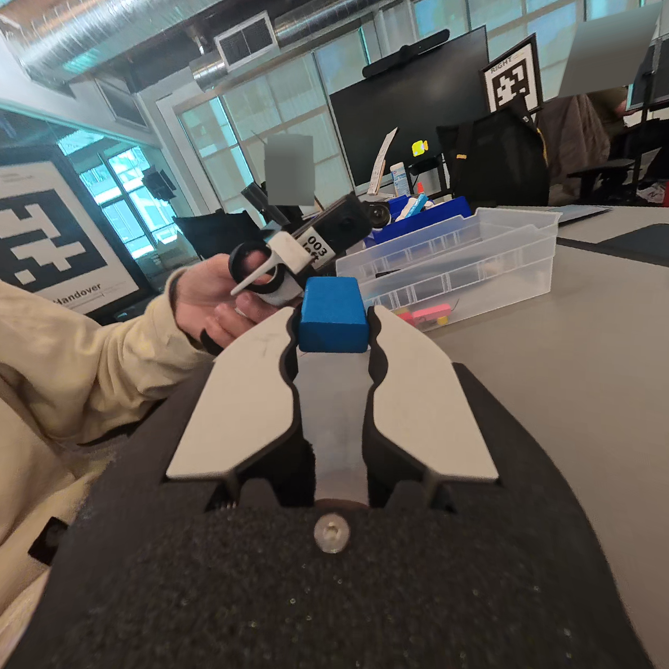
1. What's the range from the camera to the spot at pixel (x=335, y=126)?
Depth: 180.1 in.
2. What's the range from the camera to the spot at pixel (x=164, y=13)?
Depth: 98.8 in.
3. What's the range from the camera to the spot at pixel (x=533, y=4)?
Depth: 155.2 in.
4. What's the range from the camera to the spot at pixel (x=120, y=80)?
Depth: 149.1 in.
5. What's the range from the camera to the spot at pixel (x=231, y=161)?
Depth: 186.4 in.
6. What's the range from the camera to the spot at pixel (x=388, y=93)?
Depth: 124.2 in.
